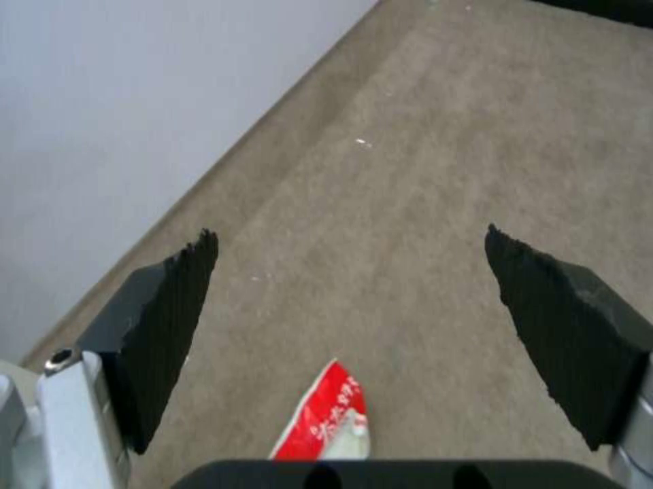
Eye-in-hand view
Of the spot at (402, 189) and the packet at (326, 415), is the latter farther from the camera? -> nope
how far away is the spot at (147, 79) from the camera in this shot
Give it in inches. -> It's 20.9 in away.
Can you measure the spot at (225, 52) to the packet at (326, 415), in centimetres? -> I'd say 52.1 cm.
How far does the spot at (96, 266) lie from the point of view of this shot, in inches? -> Its depth is about 22.2 in.
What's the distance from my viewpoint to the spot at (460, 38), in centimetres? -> Depth: 89.8 cm.
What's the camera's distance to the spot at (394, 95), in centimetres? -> Estimated at 79.7 cm.
